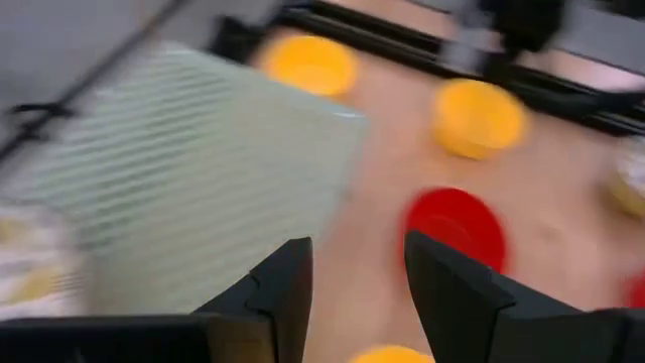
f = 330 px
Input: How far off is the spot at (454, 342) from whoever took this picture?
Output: 2.9 inches.
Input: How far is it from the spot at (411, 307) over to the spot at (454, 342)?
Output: 11.4 inches.
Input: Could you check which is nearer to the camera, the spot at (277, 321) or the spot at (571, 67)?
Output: The spot at (277, 321).
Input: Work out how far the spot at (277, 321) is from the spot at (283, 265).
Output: 0.7 inches.
